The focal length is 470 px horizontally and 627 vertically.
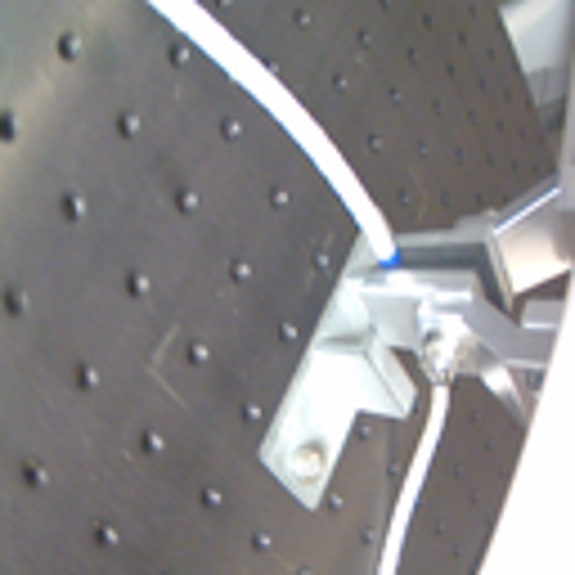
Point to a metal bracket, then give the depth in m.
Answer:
(339, 406), 0.177 m

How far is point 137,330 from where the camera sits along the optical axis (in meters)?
0.134

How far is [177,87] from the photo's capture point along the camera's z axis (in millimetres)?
143

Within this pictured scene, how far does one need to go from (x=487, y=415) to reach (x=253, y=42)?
19.9cm

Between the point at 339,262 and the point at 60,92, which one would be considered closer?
the point at 60,92

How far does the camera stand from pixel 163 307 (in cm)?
13.9

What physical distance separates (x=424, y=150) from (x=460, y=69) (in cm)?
5.7

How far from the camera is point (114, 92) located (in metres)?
0.130

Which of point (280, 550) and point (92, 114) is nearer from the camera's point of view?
point (92, 114)

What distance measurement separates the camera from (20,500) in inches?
4.36

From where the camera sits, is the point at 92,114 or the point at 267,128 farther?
the point at 267,128

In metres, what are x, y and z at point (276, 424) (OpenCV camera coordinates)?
(-0.003, 0.036, 0.162)

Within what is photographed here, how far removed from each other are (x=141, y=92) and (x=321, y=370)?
0.096m

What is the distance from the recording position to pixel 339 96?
0.185 m

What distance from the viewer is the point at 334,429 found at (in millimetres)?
176

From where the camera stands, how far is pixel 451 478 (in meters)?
0.230

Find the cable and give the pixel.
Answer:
[280,110]

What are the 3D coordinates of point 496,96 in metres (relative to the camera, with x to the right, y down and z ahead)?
(0.135, -0.090, 0.270)

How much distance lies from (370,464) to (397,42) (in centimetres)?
14.6
